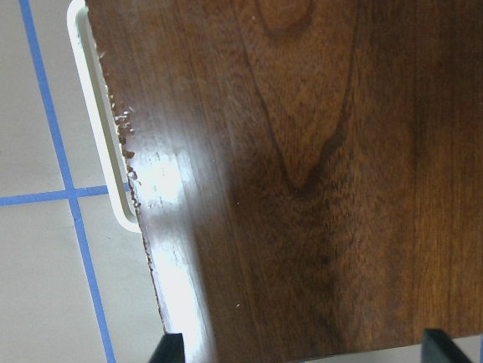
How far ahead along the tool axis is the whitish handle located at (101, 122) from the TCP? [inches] About 5.0 in along the axis.
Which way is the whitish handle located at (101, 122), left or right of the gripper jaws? My answer: left.
